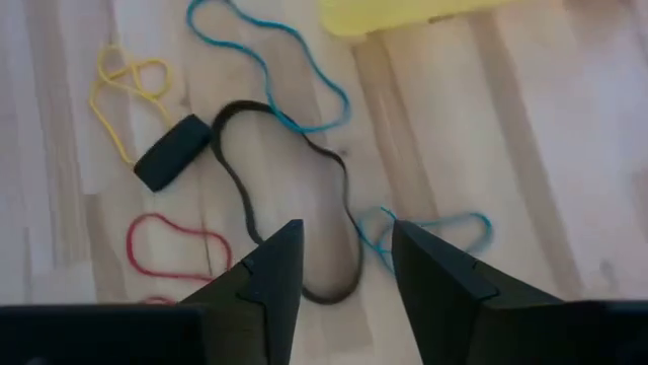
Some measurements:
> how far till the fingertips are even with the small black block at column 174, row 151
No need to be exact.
11 cm from the fingertips.
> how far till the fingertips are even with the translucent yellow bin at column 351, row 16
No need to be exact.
16 cm from the fingertips.
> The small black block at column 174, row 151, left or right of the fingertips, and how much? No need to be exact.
About 11 cm to the left, I think.
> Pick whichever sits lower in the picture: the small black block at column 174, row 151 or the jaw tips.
In the picture, the jaw tips appear lower than the small black block at column 174, row 151.
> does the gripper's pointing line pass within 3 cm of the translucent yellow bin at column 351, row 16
No.
